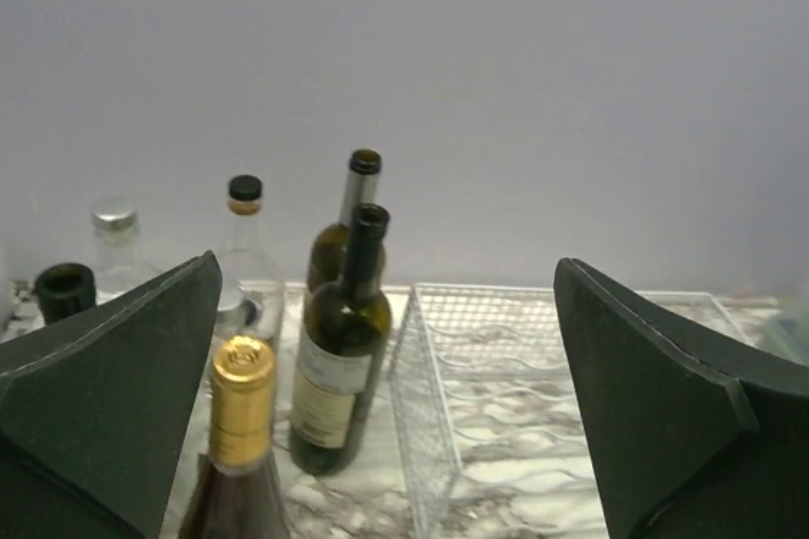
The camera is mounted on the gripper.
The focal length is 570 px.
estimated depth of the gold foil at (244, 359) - 0.25 metres.
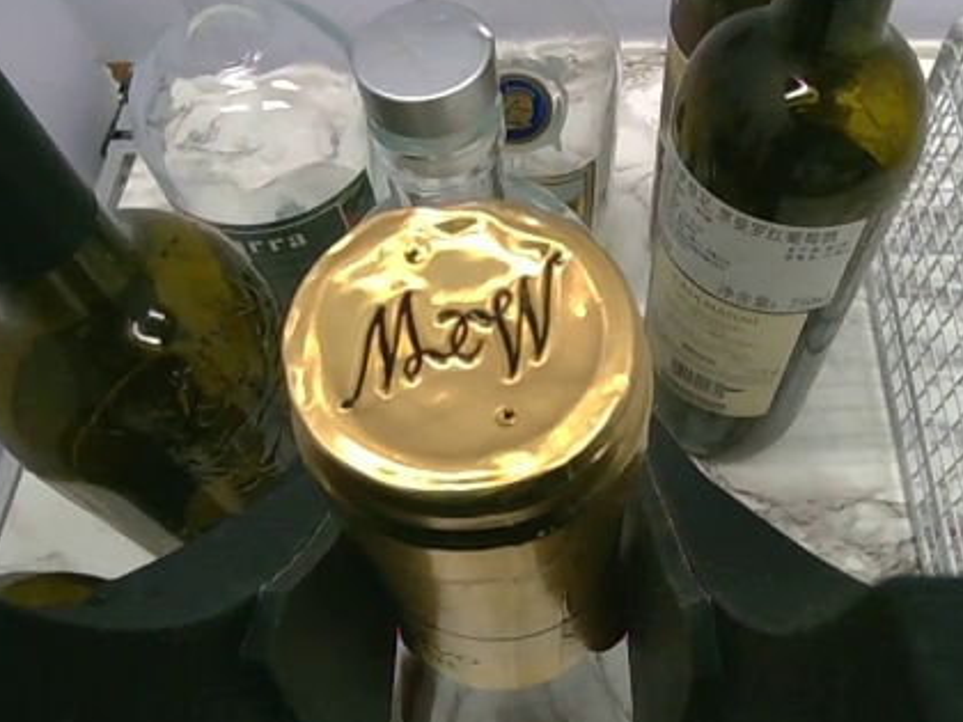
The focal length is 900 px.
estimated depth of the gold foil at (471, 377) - 0.08 metres.
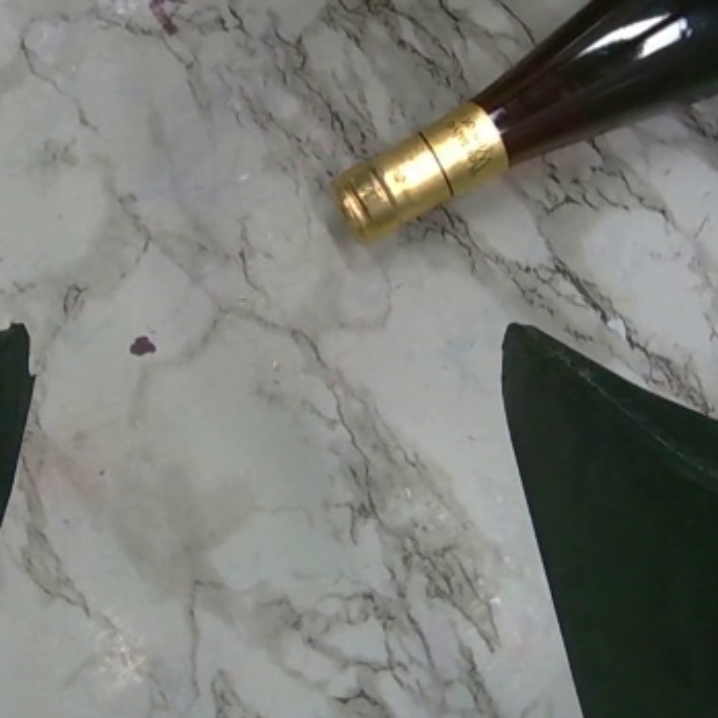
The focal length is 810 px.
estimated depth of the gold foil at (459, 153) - 0.29 metres.
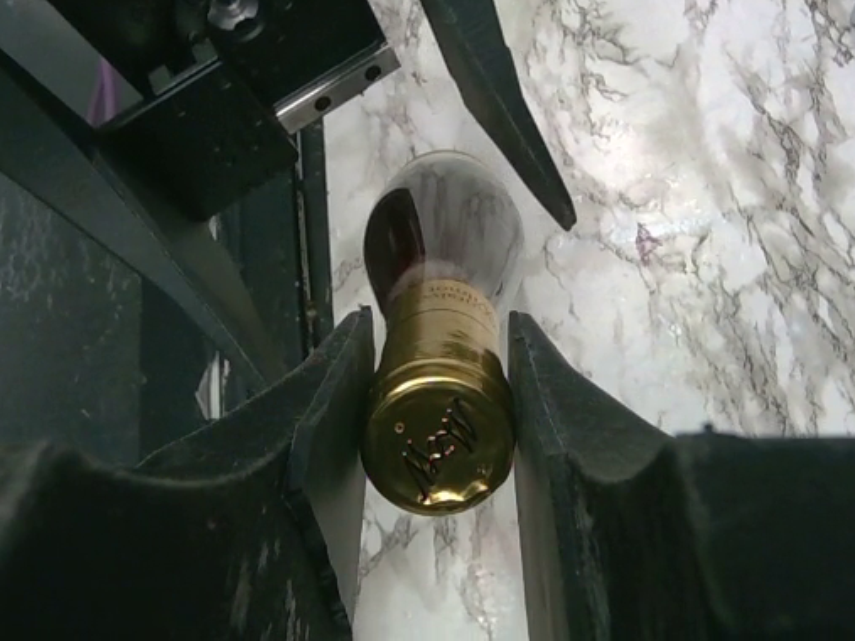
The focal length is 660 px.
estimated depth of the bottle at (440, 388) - 0.11 metres.
